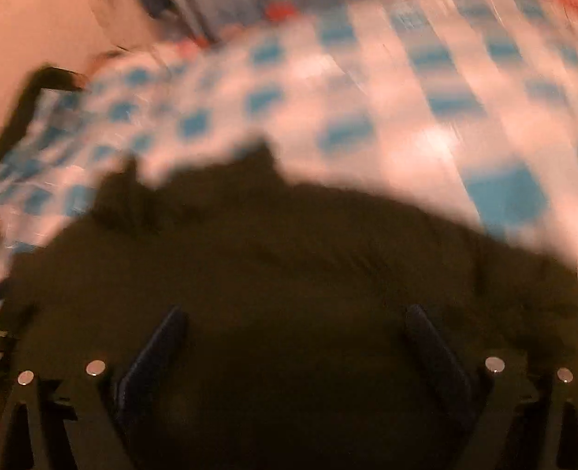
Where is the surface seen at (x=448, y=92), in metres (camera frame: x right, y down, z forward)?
(0.141, -0.126, 0.200)

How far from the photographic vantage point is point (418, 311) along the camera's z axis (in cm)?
10.4

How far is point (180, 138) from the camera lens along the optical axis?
1.111 ft

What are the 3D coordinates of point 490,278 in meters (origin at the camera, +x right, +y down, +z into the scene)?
(0.100, 0.022, 0.115)

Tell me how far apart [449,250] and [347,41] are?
12.01 inches

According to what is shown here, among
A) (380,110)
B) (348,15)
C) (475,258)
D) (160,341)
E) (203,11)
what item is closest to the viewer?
(160,341)

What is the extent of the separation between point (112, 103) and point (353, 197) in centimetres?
52.5

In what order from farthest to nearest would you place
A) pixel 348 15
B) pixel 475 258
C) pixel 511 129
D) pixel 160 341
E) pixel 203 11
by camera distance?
pixel 203 11
pixel 348 15
pixel 511 129
pixel 475 258
pixel 160 341

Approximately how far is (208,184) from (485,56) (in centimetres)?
31.2

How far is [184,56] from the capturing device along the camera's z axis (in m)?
0.482

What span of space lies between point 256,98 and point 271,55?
9.4cm

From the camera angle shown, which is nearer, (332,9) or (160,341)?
(160,341)

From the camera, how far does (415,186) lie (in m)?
0.167

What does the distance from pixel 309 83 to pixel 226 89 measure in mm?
129

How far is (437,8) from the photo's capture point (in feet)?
0.842

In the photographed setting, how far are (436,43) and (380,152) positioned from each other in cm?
19.0

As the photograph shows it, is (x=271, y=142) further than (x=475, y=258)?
Yes

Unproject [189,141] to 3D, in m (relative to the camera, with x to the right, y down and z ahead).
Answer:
(-0.125, -0.115, 0.327)

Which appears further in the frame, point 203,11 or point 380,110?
point 203,11

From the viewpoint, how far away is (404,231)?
0.152 meters

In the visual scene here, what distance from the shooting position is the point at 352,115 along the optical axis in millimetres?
232

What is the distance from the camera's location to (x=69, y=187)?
0.380 m

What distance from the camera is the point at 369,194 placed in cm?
17.7
